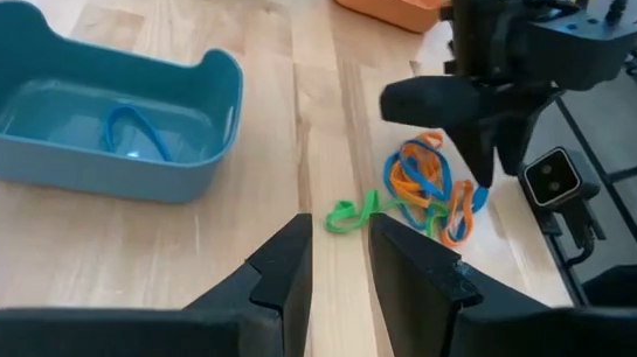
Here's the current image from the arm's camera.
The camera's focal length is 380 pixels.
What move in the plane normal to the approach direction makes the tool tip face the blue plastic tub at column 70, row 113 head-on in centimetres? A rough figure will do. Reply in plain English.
You'd go 17 centimeters left and 0 centimeters up.
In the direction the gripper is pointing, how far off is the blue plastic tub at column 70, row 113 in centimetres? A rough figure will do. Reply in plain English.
Estimated 16 centimeters.
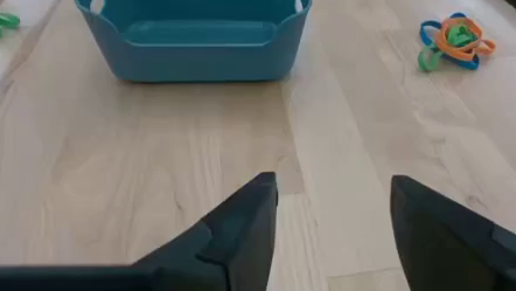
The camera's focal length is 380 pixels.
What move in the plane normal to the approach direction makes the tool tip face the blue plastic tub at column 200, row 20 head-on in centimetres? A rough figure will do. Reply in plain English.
You'd go 10 centimeters left and 2 centimeters up.
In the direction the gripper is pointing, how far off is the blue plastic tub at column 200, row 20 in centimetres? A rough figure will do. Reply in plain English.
Estimated 25 centimeters.
